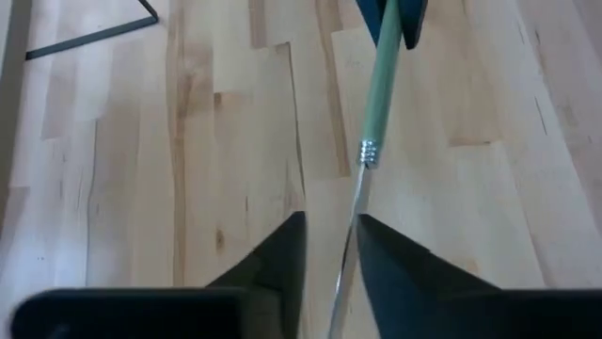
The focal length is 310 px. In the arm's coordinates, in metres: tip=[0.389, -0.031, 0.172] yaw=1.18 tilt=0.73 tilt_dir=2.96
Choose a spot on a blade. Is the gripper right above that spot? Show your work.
Blade: at (343, 296)
Going straight down, the gripper lands at: (351, 260)
Gap right in the image ≈ -0.008 m
Gap up in the image ≈ -0.028 m
Image right, in the arm's axes = (cos(yaw), sin(yaw)) = (cos(1.18), sin(1.18)) = (0.381, 0.925)
Image up, in the arm's axes = (-sin(yaw), cos(yaw)) = (-0.925, 0.381)
Move = gap right × image right + gap up × image up = -0.008 × (0.381, 0.925) + (-0.028) × (-0.925, 0.381) = (0.023, -0.018) m
Goal = tip + move = (0.389, -0.031) + (0.023, -0.018) = (0.412, -0.049) m
Distance to move = √(0.023² + (-0.018)²) = 0.029 m
Lined up (within 0.02 m)? 0.029 ≥ 0.02, so no
